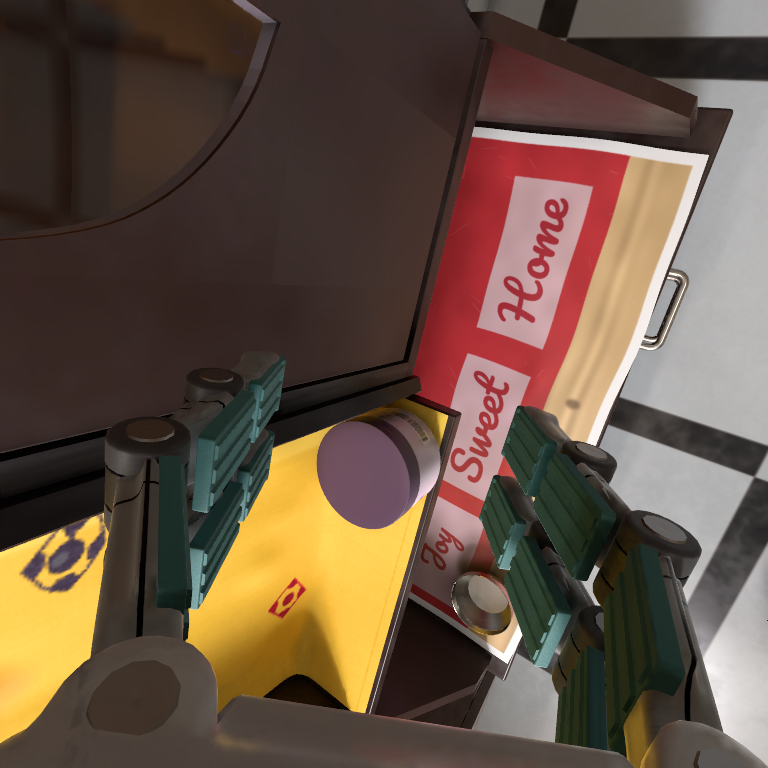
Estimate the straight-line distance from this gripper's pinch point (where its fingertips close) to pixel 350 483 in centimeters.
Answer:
27.0

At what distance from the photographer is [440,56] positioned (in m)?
0.316

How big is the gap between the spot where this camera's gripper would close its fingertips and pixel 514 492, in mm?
45

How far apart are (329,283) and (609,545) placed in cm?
23.6

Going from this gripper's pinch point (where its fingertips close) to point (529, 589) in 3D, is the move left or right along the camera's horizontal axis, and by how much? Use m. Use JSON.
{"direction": "right", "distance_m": 0.038}

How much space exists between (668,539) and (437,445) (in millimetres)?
339

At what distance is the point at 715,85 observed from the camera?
715mm

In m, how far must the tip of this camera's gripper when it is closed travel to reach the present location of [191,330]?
0.131

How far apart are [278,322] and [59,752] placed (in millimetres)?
245

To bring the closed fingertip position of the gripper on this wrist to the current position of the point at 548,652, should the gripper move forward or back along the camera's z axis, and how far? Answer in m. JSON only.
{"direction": "back", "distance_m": 0.035}

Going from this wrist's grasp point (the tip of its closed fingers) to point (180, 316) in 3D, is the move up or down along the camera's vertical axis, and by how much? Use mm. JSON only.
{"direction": "up", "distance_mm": 58}

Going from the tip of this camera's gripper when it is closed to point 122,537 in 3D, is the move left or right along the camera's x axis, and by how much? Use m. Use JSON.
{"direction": "left", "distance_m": 0.041}

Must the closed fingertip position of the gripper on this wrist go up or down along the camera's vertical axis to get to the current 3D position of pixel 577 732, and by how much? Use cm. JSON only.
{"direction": "down", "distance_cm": 3.8}

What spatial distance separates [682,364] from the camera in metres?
0.796

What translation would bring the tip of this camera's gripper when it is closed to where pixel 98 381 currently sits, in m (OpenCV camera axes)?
(-0.122, -0.027, 0.044)

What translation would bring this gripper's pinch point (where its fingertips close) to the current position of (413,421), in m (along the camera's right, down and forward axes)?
(0.026, 0.009, 0.276)

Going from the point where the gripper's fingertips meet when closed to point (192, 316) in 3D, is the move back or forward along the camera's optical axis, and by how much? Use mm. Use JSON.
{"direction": "forward", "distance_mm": 72}

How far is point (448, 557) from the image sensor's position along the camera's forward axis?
70.0cm

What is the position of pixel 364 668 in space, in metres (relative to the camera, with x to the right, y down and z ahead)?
(-0.023, 0.335, 0.534)

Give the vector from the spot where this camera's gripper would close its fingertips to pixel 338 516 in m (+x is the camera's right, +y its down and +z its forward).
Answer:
(-0.053, 0.125, 0.368)
